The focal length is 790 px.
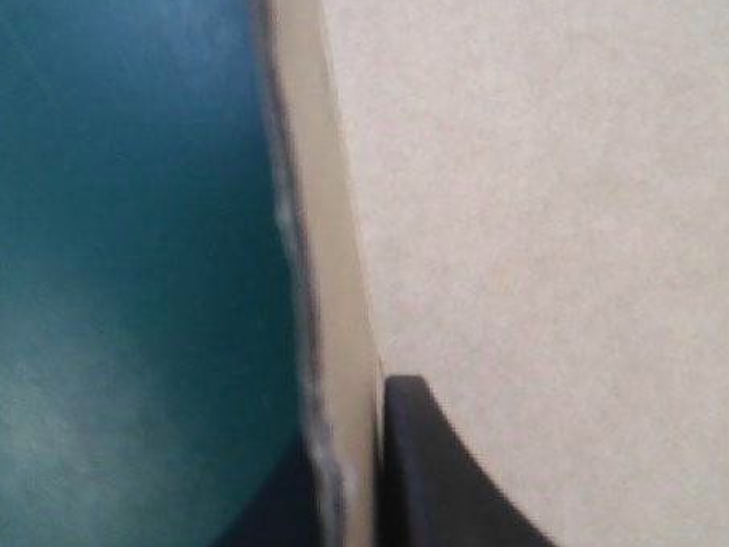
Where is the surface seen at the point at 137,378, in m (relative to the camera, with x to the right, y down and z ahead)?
(-0.064, 0.029, 0.226)

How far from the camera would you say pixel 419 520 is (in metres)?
0.08

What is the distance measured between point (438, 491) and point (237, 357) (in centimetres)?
14.8

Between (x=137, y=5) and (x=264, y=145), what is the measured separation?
0.05 metres

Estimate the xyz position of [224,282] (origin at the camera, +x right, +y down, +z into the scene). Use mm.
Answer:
(-39, 2, 223)

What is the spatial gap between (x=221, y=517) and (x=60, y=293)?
0.259 feet

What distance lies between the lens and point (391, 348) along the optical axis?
0.736 feet

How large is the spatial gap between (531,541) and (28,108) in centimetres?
18.2

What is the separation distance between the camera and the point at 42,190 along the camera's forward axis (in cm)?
21.4

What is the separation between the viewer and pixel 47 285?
21.9 centimetres

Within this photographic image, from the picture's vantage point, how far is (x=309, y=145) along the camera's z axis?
0.22 m

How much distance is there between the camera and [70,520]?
23.3cm

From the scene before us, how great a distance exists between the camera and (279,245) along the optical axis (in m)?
0.22

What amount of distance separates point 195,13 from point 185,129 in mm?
31

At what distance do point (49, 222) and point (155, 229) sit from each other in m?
0.03

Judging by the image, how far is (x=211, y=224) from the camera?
0.22 metres

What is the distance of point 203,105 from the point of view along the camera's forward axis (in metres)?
0.21

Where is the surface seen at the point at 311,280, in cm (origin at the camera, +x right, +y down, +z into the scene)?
(-1.5, 0.2, 22.6)
